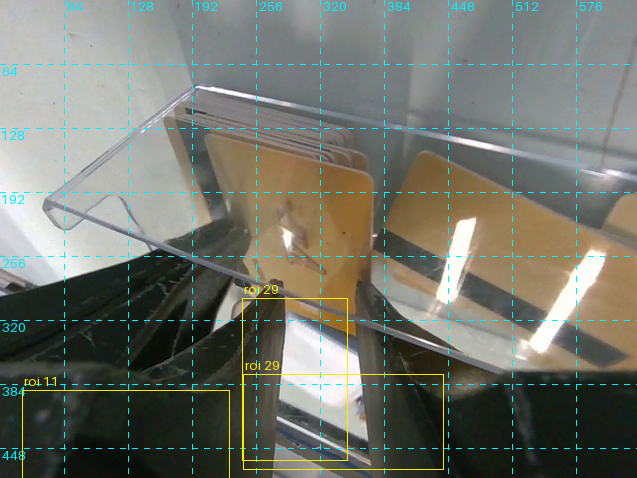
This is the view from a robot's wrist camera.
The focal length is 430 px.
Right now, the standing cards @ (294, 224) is 29 millimetres from the gripper tips.
